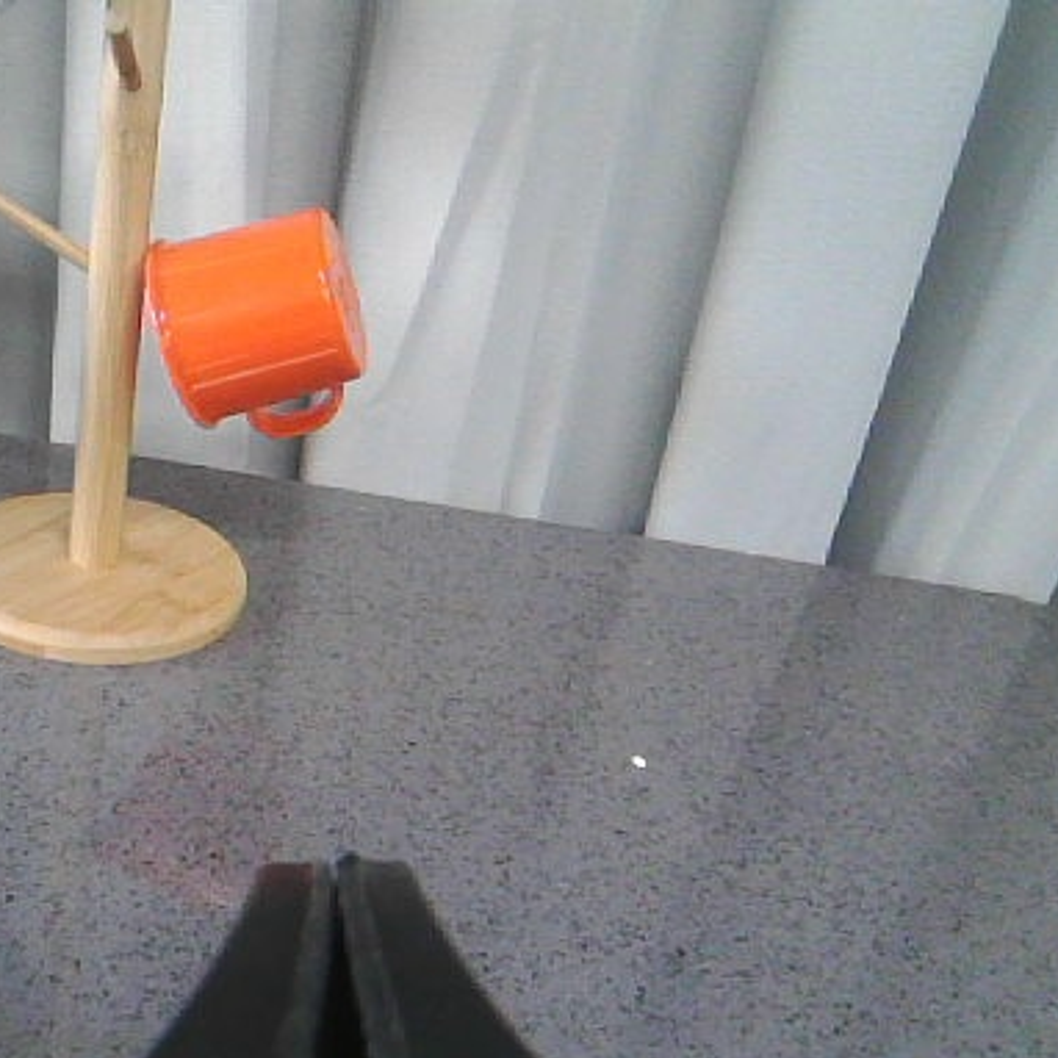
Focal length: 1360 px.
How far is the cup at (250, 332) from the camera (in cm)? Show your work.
Actual size ≈ 7.6 cm
Edges: (162, 352), (357, 310)
Size in the image = √((357 − 162)² + (352 − 310)²) = 199 px
Distance from the camera = focal length × actual size / size in the image = 1360 × 7.6 / 199 = 51.9 cm
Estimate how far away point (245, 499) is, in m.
0.691
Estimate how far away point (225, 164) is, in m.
0.627
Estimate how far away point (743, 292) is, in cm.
65.2
